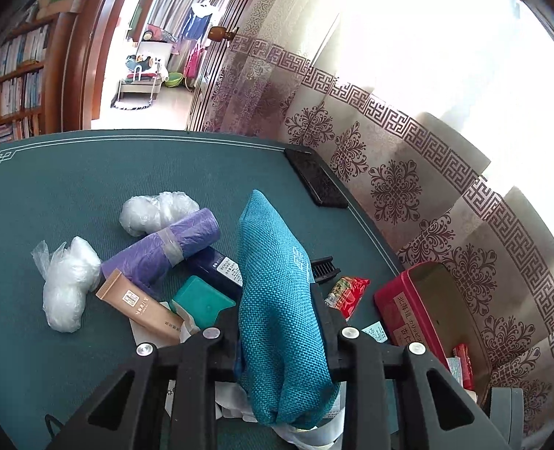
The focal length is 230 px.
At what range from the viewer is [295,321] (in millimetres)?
77

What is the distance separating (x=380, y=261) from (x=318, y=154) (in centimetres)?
31.2

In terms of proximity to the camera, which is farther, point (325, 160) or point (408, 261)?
point (325, 160)

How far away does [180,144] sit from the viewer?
33.7 cm

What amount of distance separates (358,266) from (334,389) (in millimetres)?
266

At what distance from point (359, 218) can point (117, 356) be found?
1.361 ft

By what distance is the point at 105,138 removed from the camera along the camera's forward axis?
0.27 meters

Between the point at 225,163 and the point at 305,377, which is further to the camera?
the point at 225,163

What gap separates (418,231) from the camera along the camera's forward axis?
356mm

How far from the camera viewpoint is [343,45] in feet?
1.14

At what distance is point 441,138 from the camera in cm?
29.7

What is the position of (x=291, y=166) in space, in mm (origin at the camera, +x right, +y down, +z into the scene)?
(29, -116, 431)

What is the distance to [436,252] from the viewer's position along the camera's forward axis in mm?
293

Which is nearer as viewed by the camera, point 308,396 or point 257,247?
point 308,396

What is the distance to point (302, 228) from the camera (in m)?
0.32

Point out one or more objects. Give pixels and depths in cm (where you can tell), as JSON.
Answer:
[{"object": "black phone", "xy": [315, 179], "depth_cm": 41.8}, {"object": "green table", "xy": [62, 193]}, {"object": "teal woven pouch", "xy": [278, 281], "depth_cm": 8.9}, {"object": "tan tube", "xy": [143, 303], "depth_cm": 13.4}, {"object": "purple bag roll", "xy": [161, 248], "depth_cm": 15.9}]

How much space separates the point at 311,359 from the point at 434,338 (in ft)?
0.71

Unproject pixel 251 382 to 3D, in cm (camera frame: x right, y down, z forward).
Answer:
(-1.0, 5.9, 6.9)
